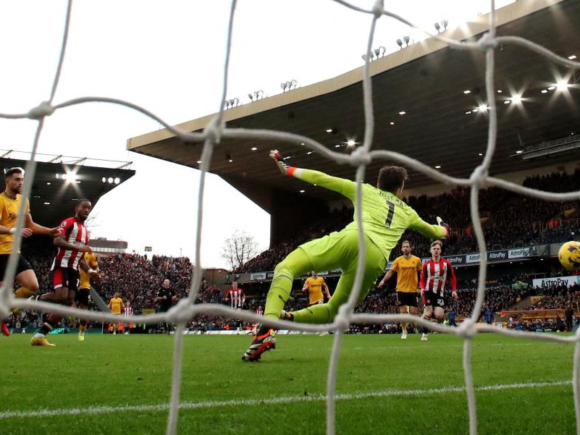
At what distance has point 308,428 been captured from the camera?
268 cm

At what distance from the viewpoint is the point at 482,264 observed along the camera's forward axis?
2.57 meters

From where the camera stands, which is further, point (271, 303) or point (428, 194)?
point (428, 194)

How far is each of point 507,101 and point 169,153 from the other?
15155mm

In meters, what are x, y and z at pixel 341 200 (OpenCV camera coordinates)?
(3.28, -1.11, 40.78)

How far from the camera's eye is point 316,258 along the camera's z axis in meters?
4.82

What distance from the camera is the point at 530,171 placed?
107 ft

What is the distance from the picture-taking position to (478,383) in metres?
4.29

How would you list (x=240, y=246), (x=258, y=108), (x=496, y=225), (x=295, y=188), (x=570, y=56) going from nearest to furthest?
(x=570, y=56) → (x=258, y=108) → (x=496, y=225) → (x=295, y=188) → (x=240, y=246)

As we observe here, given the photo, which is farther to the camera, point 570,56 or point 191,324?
point 191,324

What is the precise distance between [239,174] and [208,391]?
3112 centimetres

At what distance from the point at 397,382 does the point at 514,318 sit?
69.8ft

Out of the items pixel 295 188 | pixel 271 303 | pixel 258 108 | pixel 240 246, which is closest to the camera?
pixel 271 303

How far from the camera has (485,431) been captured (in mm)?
2732

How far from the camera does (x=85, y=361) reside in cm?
595

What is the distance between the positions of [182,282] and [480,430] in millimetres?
32691

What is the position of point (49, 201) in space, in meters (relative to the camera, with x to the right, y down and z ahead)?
(-12.14, -0.80, 31.80)

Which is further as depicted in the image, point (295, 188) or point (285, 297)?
point (295, 188)

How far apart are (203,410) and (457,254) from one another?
2962cm

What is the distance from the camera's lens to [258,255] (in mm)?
41650

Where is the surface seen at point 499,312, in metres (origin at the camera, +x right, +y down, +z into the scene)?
(8.74, 3.97, 26.80)

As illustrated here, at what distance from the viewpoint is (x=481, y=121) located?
83.8 feet

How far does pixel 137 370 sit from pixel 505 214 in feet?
95.5
